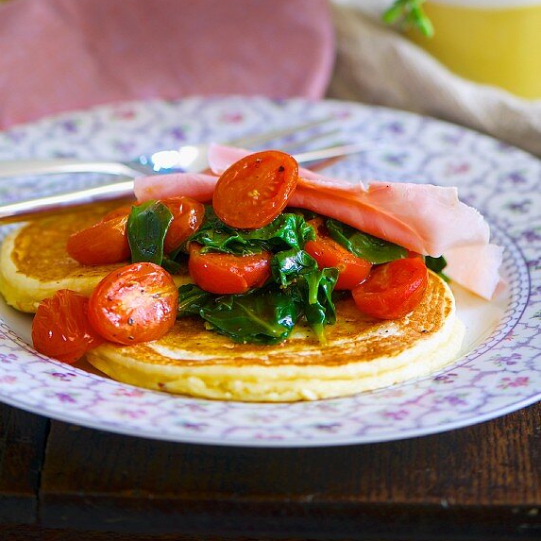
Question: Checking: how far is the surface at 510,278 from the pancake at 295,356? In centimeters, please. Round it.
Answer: 9 cm

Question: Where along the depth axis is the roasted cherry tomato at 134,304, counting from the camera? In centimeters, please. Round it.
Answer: 53 cm

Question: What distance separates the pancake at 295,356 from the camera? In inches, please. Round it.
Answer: 21 in

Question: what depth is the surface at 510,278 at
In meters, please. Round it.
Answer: 0.58 m

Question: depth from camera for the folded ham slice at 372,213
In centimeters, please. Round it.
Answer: 56 cm

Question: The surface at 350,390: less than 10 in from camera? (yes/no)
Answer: No

